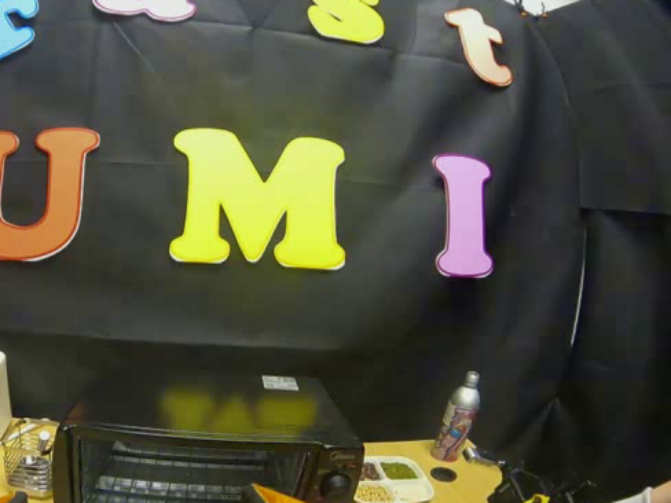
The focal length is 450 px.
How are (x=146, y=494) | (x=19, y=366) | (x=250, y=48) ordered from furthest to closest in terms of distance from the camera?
(x=250, y=48), (x=19, y=366), (x=146, y=494)

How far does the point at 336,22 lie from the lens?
877mm

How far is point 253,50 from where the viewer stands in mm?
803

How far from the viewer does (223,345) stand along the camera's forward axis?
0.726 m

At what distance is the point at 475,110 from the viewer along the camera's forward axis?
0.966 m

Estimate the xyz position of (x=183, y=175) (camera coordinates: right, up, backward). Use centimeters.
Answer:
(-25.9, 15.8, -73.9)

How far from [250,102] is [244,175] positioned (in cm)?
17.0

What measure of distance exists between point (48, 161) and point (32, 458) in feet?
1.896

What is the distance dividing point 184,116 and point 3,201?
382mm

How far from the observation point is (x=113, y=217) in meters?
0.686

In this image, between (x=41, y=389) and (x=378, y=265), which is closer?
(x=41, y=389)

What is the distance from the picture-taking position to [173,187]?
2.398 feet

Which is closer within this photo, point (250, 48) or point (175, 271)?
point (175, 271)

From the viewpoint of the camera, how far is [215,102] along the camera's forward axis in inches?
30.47

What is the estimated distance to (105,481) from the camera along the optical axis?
1.324 ft

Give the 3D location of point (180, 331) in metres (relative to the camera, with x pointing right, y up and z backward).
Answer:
(-0.262, -0.156, -0.703)

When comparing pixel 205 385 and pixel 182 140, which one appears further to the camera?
pixel 182 140

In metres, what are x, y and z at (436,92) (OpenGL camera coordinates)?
(0.268, 0.403, -0.942)

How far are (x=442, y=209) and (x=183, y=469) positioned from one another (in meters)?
0.725

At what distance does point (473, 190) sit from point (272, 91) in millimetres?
472

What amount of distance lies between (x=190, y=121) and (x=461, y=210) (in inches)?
22.71

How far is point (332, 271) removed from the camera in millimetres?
813

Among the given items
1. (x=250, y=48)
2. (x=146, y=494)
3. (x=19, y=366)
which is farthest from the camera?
(x=250, y=48)
